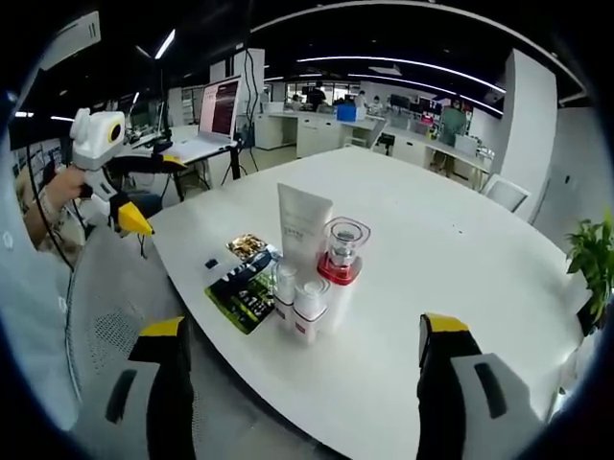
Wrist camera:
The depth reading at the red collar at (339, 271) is 18.1 cm.
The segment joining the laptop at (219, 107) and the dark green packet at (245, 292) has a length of 65.2 cm.
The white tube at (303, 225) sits 19.2 cm from the camera.
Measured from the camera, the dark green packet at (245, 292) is 29.8 cm away.
